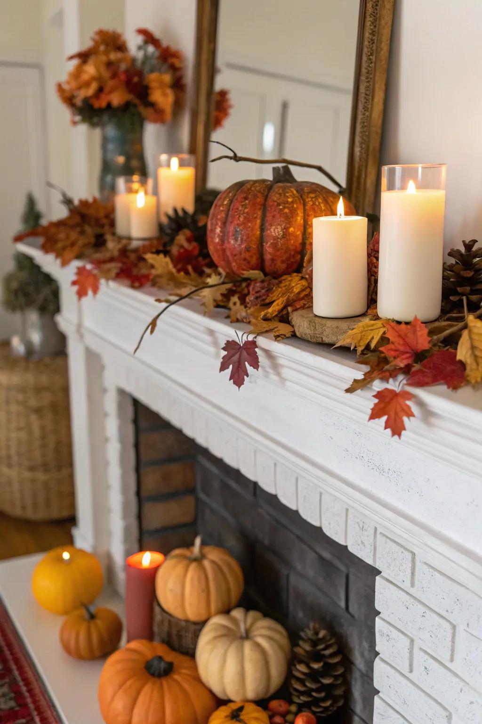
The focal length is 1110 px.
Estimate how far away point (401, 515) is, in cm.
147.7
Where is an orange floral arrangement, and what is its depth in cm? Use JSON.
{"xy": [124, 79], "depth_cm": 217.4}
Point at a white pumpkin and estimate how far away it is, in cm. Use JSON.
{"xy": [243, 655], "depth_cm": 193.5}
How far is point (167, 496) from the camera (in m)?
2.475
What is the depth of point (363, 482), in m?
1.529
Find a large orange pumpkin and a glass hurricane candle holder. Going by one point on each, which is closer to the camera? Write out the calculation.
Large orange pumpkin: pixel (268, 224), depth: about 165.6 cm
Glass hurricane candle holder: pixel (412, 242), depth: about 144.3 cm
Comparison: 144.3 < 165.6
Answer: glass hurricane candle holder
